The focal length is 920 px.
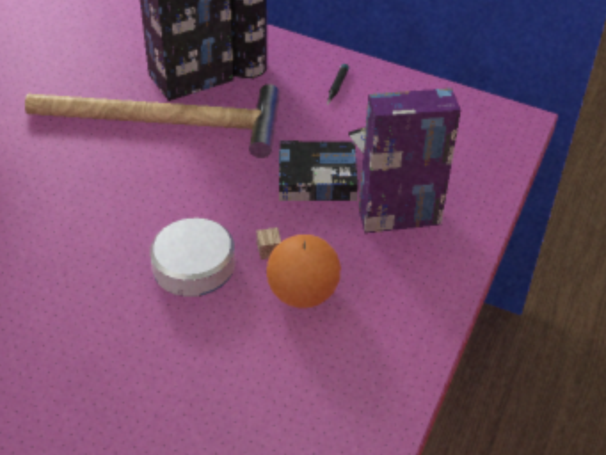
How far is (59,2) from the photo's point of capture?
133.5 centimetres

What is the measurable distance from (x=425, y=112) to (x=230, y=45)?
35.6 centimetres

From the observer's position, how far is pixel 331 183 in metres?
1.060

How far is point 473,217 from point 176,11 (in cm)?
42.6

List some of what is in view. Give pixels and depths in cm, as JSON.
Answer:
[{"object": "can", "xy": [247, 25], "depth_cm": 116.1}, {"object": "box", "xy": [185, 23], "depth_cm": 112.4}, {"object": "hammer", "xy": [171, 114], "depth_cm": 114.6}]

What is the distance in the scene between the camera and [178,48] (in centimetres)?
114.4

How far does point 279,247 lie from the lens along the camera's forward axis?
3.110 ft

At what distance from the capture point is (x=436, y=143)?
3.137 feet

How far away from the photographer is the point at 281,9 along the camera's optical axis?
166.2cm

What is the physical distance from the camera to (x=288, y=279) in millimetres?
928

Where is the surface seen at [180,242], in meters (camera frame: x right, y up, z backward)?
(-0.125, -0.015, -0.987)

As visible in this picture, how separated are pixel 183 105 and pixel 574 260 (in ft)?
3.905

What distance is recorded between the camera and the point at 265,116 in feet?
3.735

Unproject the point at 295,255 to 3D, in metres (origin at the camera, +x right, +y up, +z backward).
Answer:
(-0.006, -0.027, -0.932)

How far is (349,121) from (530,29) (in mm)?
456
